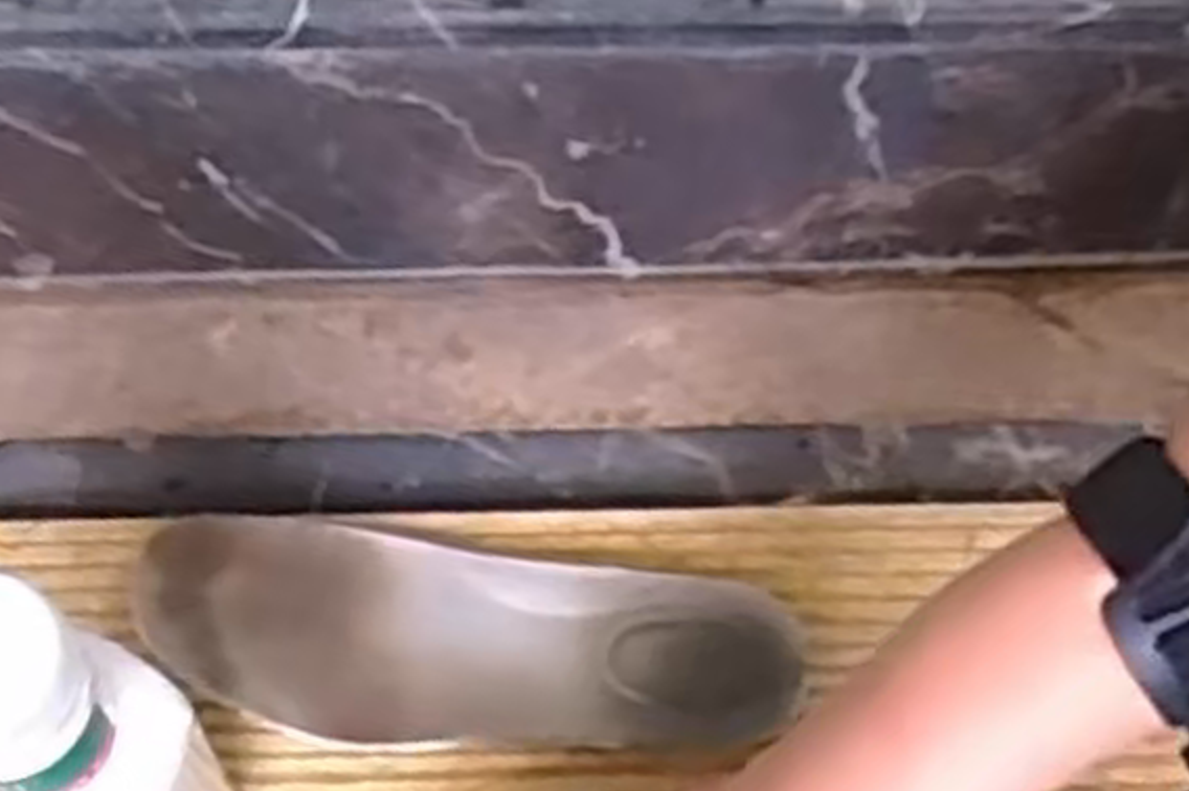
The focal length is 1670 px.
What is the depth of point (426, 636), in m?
0.539
